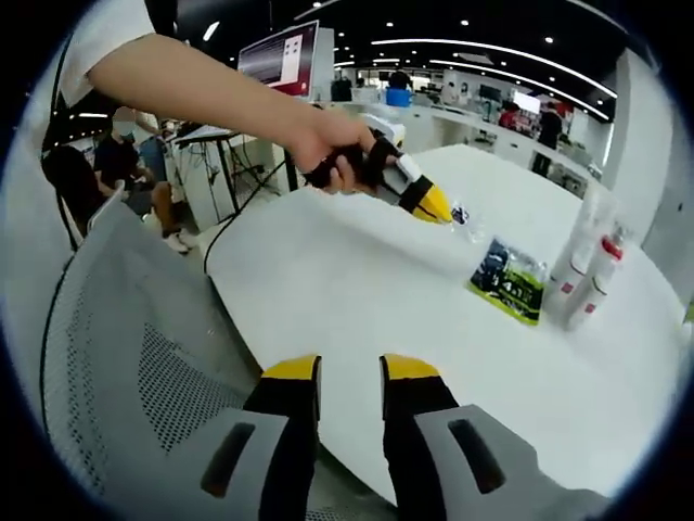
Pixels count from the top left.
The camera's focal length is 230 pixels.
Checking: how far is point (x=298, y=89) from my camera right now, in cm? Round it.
About 45 centimeters.
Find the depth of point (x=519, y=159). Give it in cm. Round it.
162 centimeters, roughly.
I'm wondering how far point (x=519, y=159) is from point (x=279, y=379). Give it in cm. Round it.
I'd say 249 centimeters.
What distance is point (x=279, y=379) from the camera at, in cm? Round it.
About 8 centimeters.
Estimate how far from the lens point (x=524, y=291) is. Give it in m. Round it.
0.26 meters.
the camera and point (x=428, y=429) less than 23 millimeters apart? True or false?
false
